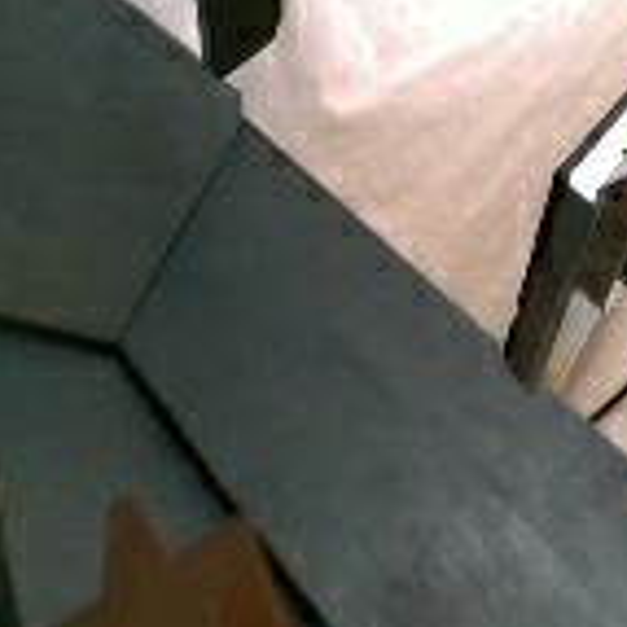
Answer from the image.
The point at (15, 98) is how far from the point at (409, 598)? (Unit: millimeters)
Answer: 326 millimeters
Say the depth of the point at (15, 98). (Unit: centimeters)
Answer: 42.7 centimeters
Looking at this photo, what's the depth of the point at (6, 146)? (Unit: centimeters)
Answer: 41.7 centimeters
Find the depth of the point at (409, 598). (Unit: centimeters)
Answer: 37.2 centimeters
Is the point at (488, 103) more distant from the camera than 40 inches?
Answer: No
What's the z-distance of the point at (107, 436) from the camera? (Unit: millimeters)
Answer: 396 millimeters
